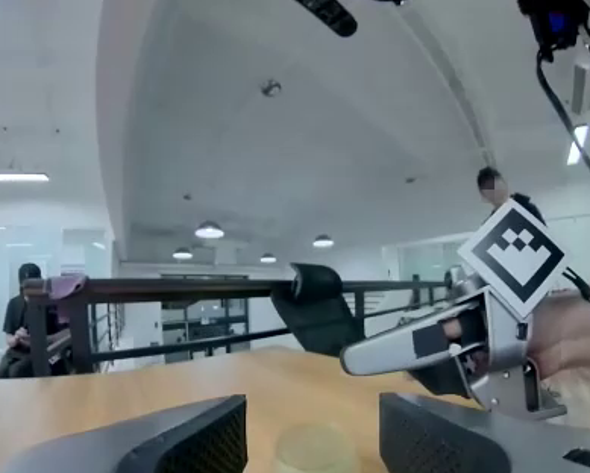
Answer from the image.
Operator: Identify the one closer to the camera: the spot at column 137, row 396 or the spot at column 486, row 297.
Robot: the spot at column 486, row 297
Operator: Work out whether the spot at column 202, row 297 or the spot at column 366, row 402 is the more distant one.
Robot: the spot at column 202, row 297
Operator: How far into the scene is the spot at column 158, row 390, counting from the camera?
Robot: 0.421 m
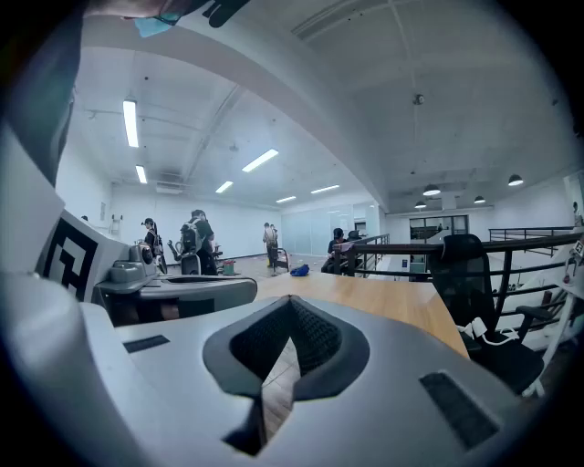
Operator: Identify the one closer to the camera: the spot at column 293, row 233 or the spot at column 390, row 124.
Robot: the spot at column 390, row 124
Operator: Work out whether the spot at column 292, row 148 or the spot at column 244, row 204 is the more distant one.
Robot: the spot at column 244, row 204
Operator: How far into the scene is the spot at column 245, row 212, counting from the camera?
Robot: 6.308 m
